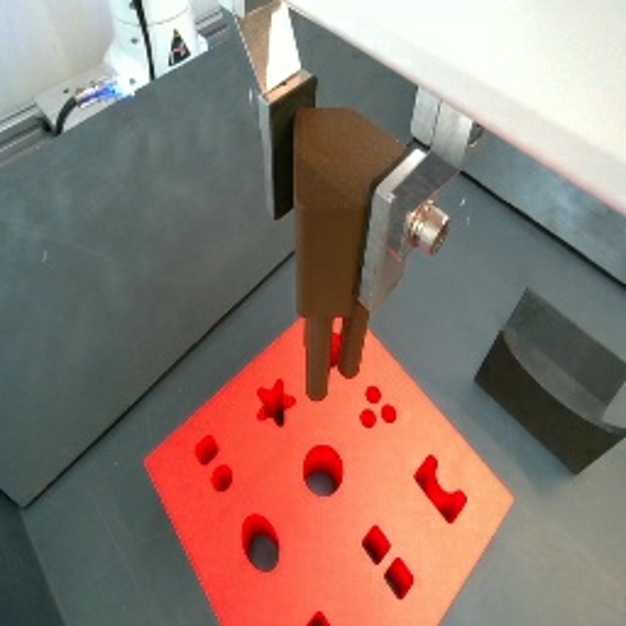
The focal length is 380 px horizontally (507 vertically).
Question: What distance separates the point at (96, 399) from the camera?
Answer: about 38.4 centimeters

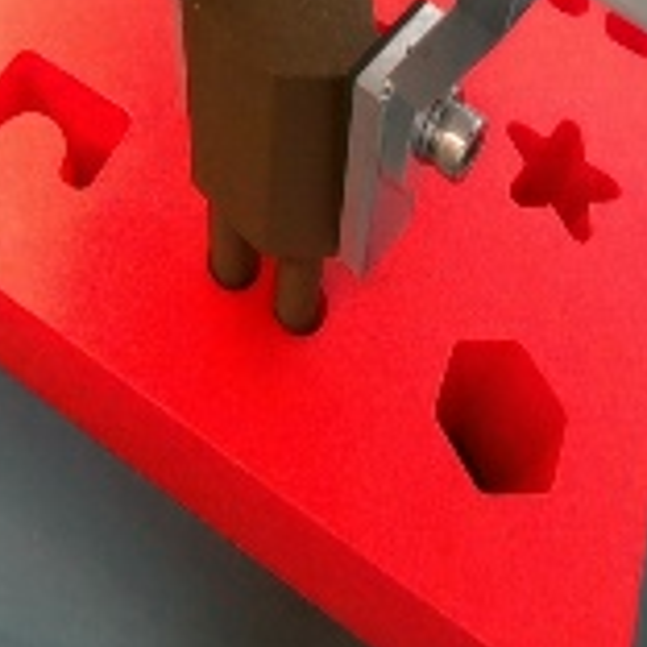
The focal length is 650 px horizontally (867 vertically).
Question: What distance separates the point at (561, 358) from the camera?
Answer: about 18.7 centimeters

